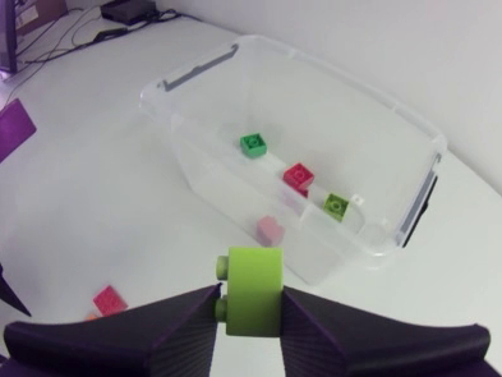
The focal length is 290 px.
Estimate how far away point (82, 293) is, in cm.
33.1
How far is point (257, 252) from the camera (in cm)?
10.2
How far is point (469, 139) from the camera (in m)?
0.449
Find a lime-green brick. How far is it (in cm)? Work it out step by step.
Location: (252, 292)
Endpoints: (247, 337), (250, 247)
Apparent span = √((250 - 247)² + (337 - 247)²) = 90 px
Real span ≈ 3.2 cm
Depth = focal length × real span / apparent span = 290 × 3.2 / 90 = 10.3 cm
